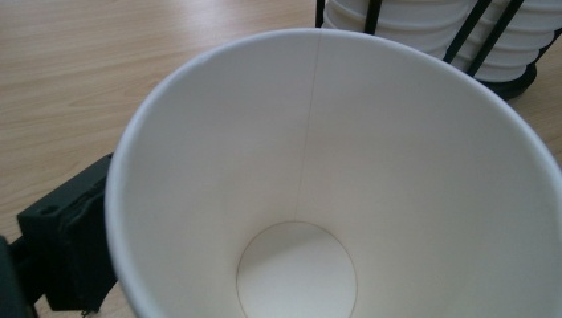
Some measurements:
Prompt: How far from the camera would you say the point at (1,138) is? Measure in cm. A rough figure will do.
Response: Somewhere near 19 centimeters.

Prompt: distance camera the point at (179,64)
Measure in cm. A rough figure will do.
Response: Somewhere near 25 centimeters.

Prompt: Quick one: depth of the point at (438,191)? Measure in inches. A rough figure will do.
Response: Depth: 3 inches.

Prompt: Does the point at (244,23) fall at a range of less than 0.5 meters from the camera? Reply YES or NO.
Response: YES

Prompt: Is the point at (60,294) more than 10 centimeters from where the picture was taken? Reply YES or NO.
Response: NO

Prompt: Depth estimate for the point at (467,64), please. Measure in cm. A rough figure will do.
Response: 22 centimeters, roughly.

